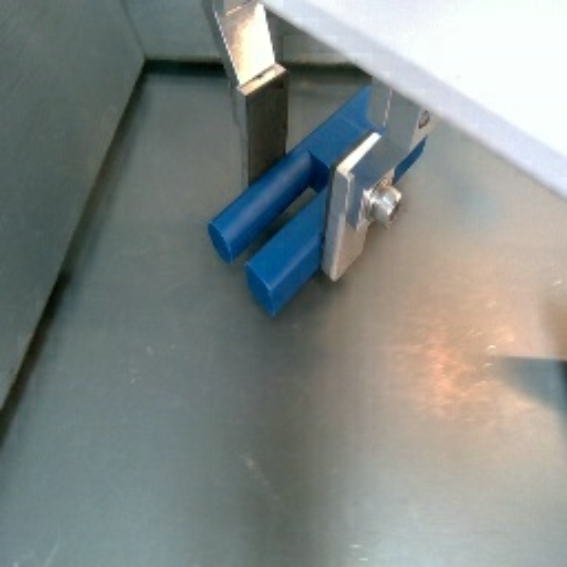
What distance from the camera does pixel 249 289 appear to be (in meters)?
0.150

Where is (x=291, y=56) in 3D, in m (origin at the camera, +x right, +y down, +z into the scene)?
(0.009, -0.103, 0.208)

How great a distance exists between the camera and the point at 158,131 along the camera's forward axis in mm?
197

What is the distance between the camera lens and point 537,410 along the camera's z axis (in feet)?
0.415

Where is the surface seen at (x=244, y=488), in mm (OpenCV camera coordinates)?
(-11, 51, 116)

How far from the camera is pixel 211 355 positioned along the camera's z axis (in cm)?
13.7

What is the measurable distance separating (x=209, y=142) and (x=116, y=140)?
0.174ft

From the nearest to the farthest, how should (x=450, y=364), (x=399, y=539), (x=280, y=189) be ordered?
1. (x=399, y=539)
2. (x=450, y=364)
3. (x=280, y=189)

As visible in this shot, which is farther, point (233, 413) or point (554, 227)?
point (554, 227)

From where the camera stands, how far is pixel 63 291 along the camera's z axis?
150mm

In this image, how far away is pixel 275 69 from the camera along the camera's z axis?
145 mm

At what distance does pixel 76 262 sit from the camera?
0.157 m

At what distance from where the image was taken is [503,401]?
128mm

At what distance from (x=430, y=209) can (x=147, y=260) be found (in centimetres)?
13.7

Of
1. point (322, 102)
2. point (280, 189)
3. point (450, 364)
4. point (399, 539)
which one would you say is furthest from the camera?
point (322, 102)

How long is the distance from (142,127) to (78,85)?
0.116 feet

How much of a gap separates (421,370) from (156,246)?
0.121 meters

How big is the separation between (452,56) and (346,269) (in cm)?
9.6

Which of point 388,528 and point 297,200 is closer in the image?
point 388,528

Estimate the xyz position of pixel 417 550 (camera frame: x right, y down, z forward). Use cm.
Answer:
(4.4, 6.2, 10.8)

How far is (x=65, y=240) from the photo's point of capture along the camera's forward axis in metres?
0.150

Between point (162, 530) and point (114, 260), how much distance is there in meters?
0.091

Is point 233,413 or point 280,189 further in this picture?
point 280,189
